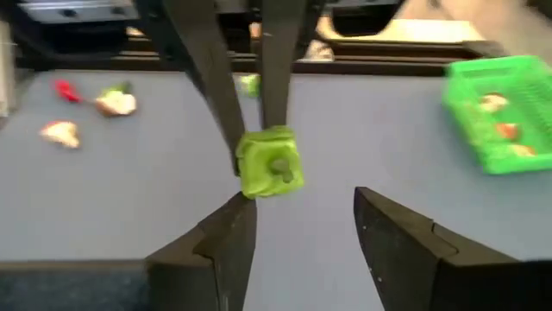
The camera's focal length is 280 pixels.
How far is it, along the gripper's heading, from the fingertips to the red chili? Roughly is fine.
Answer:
29 centimeters
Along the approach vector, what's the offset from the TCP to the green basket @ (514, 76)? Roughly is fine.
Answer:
29 centimeters
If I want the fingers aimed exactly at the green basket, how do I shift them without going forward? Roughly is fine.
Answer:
31 centimeters right / 2 centimeters up
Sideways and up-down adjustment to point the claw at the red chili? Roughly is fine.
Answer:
30 centimeters left / 0 centimeters up
